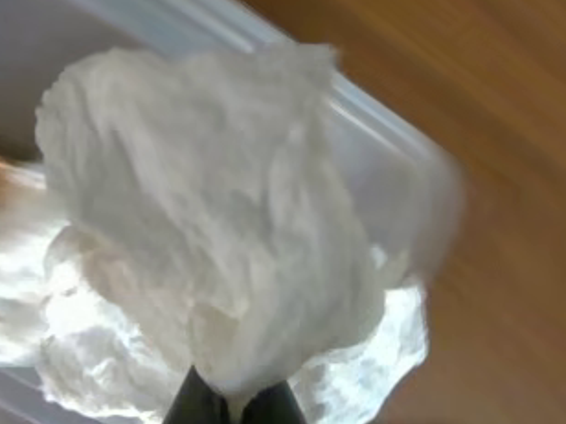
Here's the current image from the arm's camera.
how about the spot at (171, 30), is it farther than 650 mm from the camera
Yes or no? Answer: No
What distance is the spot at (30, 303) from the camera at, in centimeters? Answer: Approx. 25.7 cm
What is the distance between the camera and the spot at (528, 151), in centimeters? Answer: Approx. 31.2 cm
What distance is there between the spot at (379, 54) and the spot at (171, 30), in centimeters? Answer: Approx. 10.2 cm
